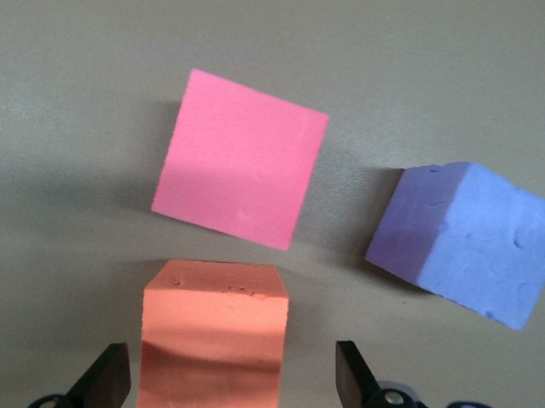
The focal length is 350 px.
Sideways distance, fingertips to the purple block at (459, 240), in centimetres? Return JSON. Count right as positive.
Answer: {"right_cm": 10.0}
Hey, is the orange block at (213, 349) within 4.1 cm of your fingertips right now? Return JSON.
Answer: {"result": true}
